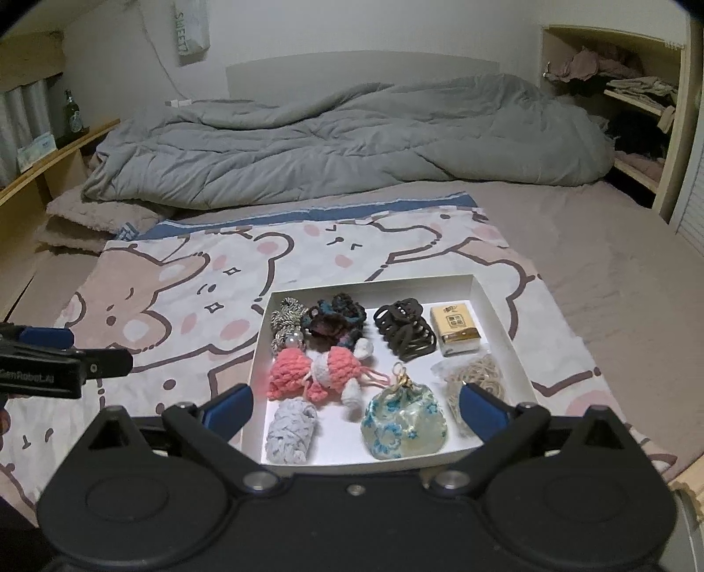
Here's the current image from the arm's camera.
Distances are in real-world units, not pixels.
How far is the spot at pixel [516, 344] located from the spot at pixel [332, 55]? Round it.

My estimate is 1.24 m.

What's the camera depth reading for the spot at pixel [493, 384]? Round it.

Looks like 0.33 m.

How far back from the lens is the spot at pixel [332, 55]? Round it.

The camera is 1.01 m from the spot at pixel [332, 55].

Which object, the spot at pixel [516, 344] or the spot at pixel [152, 237], has more distance to the camera?

That's the spot at pixel [152, 237].

